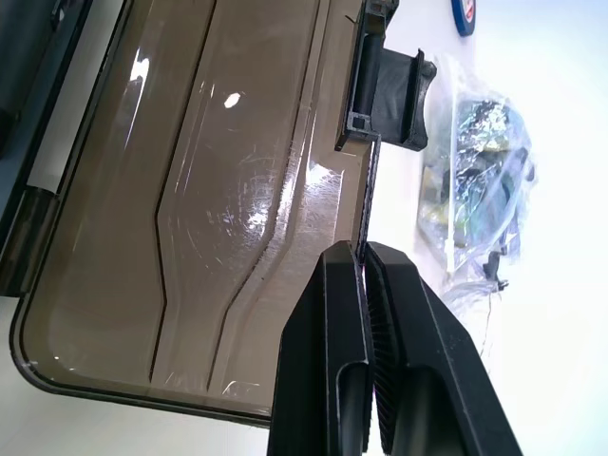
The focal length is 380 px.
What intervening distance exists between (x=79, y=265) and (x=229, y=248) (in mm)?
53

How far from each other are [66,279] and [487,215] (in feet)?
1.245

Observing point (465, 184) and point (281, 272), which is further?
point (465, 184)

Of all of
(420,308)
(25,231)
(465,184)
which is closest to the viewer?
(420,308)

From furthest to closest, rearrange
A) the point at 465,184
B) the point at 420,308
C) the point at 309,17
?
the point at 465,184 > the point at 309,17 > the point at 420,308

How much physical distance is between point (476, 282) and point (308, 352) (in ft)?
1.261

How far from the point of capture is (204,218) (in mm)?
147

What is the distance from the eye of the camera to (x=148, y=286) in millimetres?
137

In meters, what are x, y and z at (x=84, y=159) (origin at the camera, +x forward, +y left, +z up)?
(0.139, 0.080, 0.026)

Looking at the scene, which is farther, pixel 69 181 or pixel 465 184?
pixel 465 184

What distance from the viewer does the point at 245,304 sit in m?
0.146

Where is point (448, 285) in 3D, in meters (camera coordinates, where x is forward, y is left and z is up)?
(0.381, -0.152, -0.059)

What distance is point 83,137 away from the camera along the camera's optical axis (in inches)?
5.55

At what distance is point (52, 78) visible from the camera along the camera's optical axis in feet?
0.431

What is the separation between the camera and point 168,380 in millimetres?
132

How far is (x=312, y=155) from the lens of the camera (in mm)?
162

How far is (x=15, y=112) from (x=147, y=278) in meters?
0.070

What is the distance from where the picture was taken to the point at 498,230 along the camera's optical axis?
388mm

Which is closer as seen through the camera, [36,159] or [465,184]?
[36,159]

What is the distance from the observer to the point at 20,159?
0.413 feet

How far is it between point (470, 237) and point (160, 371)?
0.338 meters

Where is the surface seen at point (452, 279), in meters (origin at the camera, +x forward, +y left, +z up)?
(0.381, -0.156, -0.053)

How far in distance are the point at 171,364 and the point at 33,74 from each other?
112 mm
